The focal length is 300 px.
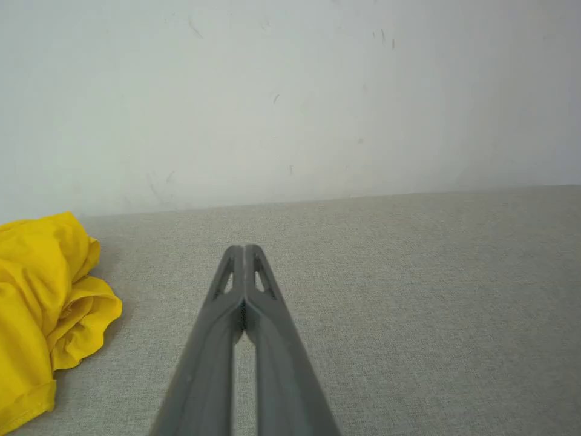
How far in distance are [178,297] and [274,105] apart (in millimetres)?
358

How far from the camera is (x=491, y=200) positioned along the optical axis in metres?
0.47

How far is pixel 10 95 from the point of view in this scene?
418 mm

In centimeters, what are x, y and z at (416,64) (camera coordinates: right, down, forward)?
(19.9, -24.6, 50.7)

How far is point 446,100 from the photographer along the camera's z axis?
1.802ft

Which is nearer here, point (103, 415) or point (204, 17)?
point (103, 415)

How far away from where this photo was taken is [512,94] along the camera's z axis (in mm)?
564

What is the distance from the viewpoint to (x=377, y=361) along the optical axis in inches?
9.09

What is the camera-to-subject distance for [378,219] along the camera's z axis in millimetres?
409

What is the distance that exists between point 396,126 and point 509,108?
0.21 metres

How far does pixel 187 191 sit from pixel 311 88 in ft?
0.94

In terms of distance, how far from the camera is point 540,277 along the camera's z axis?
12.56 inches

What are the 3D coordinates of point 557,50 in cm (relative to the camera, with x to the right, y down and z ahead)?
(44.5, -27.9, 53.2)

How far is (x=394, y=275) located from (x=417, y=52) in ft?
1.25

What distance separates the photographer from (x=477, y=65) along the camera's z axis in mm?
525

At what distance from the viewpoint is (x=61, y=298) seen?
0.23 meters

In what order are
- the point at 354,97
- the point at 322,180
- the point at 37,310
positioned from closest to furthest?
the point at 37,310
the point at 354,97
the point at 322,180

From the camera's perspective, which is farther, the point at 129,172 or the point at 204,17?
the point at 129,172

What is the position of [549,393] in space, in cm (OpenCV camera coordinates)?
(18.5, 12.5, 21.8)

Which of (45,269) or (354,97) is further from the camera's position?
(354,97)

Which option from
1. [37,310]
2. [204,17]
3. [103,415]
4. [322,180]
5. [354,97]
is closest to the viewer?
[103,415]

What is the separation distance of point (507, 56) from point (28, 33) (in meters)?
0.74

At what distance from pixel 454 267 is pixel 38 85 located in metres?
0.62
